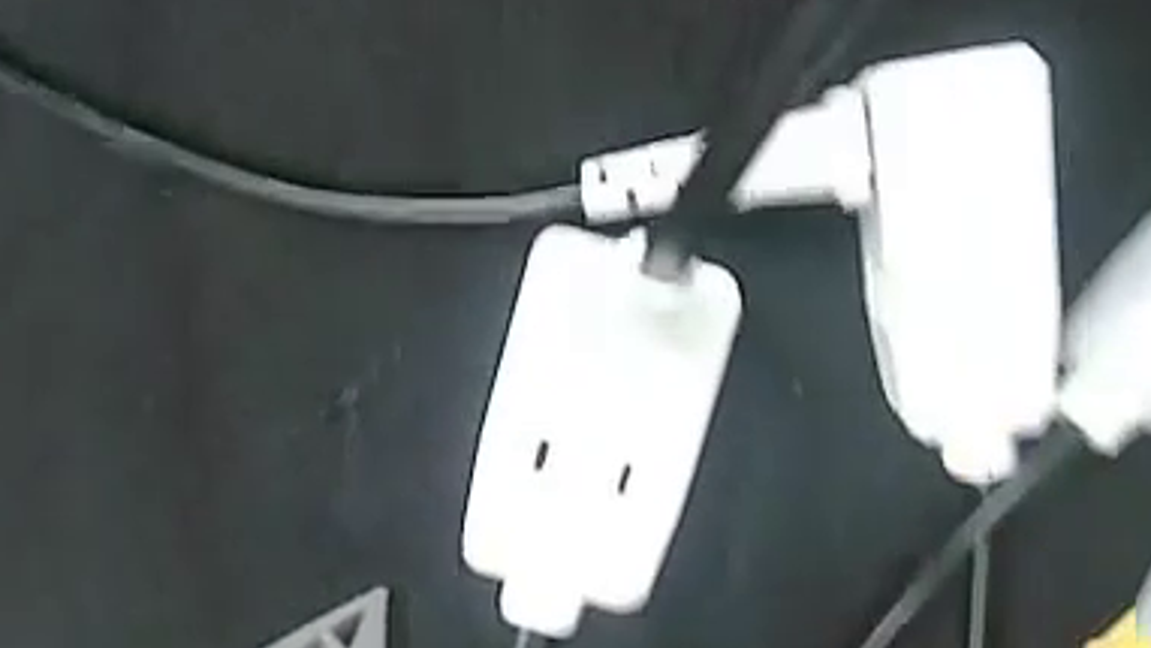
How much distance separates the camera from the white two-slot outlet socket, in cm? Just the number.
18.3
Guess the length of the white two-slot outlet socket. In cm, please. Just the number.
5.7
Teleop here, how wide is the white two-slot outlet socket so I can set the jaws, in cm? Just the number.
2.9
